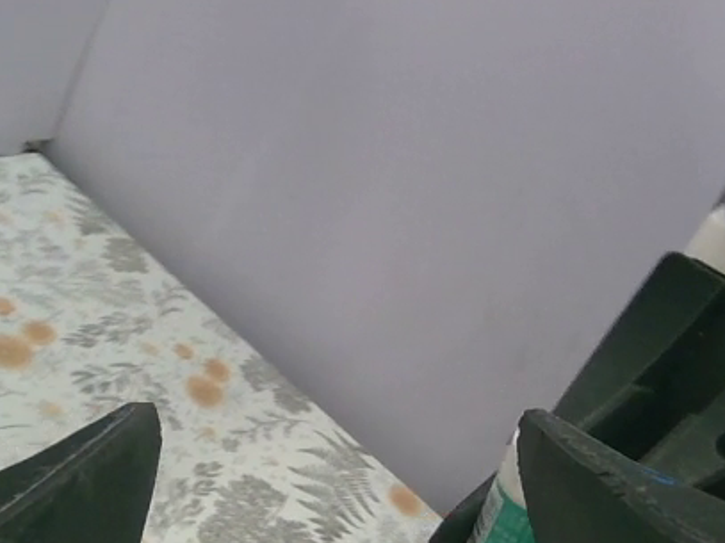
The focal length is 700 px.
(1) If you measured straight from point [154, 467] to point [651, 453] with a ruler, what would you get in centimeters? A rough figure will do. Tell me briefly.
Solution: 14 cm
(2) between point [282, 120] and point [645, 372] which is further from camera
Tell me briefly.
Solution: Point [282, 120], it's more distant.
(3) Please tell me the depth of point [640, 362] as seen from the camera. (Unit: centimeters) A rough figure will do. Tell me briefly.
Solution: Roughly 21 cm from the viewpoint.
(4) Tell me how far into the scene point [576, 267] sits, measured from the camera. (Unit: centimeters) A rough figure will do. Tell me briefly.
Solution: About 66 cm.
